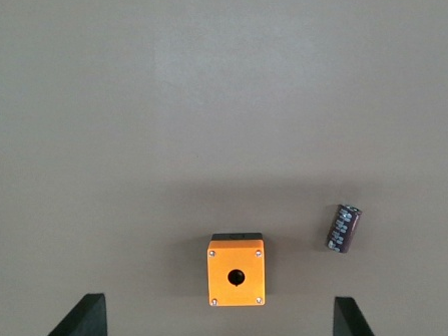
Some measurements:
Guess how far the orange cube at <237, 271> is from the lens. No need to be exact.
~51 cm
Guess how far point <15, 205> is from the lens. No need to be exact.
~57 cm
Guess how far point <262, 241> is from the lens. No need to be exact.
~51 cm
Guess how far point <162, 68> is from the lens. No need to be exact.
~52 cm
Guess how far point <413, 22> is from the lens. No need to be exact.
~49 cm
Guess how far point <142, 6> is from the lens. No need to be exact.
~51 cm
What's the camera depth reading for point <195, 2>? No need to be exact.
~51 cm
how far away is point <305, 291> from the camera in this shot
No need to be exact.
~55 cm
